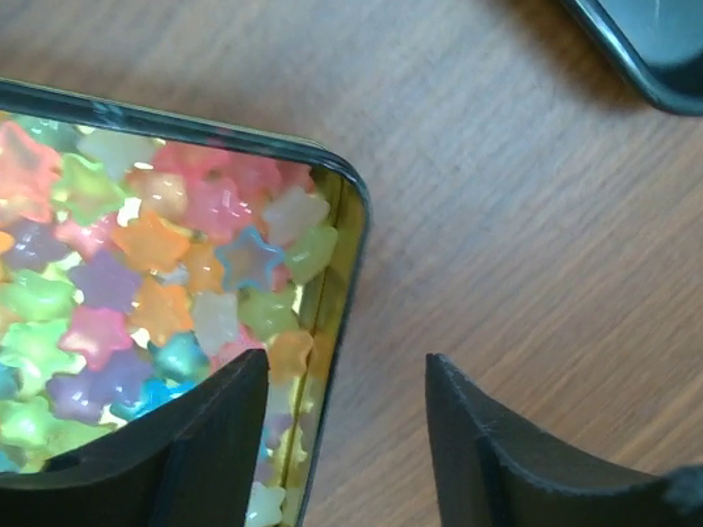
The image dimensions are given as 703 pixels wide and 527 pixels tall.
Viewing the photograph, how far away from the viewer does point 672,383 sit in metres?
0.224

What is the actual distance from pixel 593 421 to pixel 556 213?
10.2 centimetres

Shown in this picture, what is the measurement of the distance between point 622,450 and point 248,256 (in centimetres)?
19.6

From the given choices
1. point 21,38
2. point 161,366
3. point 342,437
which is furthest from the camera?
point 342,437

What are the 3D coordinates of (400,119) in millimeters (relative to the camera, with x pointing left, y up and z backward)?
(-16, 47, -169)

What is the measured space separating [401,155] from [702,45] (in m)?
0.114

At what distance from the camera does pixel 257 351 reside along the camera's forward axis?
139mm

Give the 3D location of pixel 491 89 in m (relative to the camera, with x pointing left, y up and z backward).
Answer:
(-0.047, 0.058, -0.171)

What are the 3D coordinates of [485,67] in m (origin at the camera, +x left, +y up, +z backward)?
(-0.045, 0.065, -0.168)

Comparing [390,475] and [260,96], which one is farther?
[390,475]

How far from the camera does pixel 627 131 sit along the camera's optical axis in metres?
0.183

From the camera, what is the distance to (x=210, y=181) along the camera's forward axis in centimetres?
15.5

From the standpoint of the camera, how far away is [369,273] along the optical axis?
0.184 m

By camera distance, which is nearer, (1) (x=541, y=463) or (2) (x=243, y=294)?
(1) (x=541, y=463)

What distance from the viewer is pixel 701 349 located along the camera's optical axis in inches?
8.69

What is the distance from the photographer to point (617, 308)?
0.677ft

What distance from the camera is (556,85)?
0.570 feet

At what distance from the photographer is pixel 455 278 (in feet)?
0.624

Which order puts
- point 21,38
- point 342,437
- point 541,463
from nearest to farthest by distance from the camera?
point 541,463 → point 21,38 → point 342,437

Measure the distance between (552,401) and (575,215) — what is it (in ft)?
0.270

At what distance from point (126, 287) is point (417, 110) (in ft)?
0.358

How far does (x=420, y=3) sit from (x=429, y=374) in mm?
113

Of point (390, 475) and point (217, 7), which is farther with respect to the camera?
point (390, 475)
